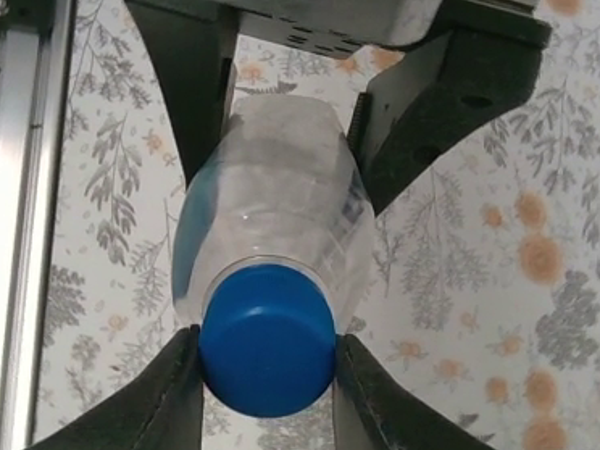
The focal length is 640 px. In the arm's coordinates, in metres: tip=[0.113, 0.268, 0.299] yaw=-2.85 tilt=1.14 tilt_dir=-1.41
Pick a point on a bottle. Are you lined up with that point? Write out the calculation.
Bottle: pixel (273, 234)
Going straight down, the gripper lands at: (271, 346)
Offset right in the picture ≈ 0.000 m
Offset up in the picture ≈ 0.028 m
Picture right, in the arm's axes = (cos(yaw), sin(yaw)) = (cos(-2.85), sin(-2.85)) = (-0.958, -0.287)
Picture up, in the arm's axes = (-sin(yaw), cos(yaw)) = (0.287, -0.958)
Move = offset right * picture right + offset up * picture up = 0.000 * (-0.958, -0.287) + 0.028 * (0.287, -0.958) = (0.008, -0.027) m
New position = tip + move = (0.113, 0.268) + (0.008, -0.027) = (0.121, 0.241) m
Distance to move = sqrt(0.008^2 + (-0.027)^2) = 0.028 m
Lined up (within 0.02 m)? 0.028 >= 0.02, so no
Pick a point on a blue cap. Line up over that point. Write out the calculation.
Blue cap: pixel (266, 331)
Going straight down, the gripper lands at: (271, 346)
Offset right in the picture ≈ -0.006 m
Offset up in the picture ≈ 0.001 m
Picture right, in the arm's axes = (cos(yaw), sin(yaw)) = (cos(-2.85), sin(-2.85)) = (-0.958, -0.287)
Picture up, in the arm's axes = (-sin(yaw), cos(yaw)) = (0.287, -0.958)
Move = offset right * picture right + offset up * picture up = -0.006 * (-0.958, -0.287) + 0.001 * (0.287, -0.958) = (0.006, 0.001) m
New position = tip + move = (0.113, 0.268) + (0.006, 0.001) = (0.119, 0.269) m
Distance to move = sqrt(0.006^2 + 0.001^2) = 0.006 m
Already lined up (within 0.02 m)? 0.006 < 0.02, so yes
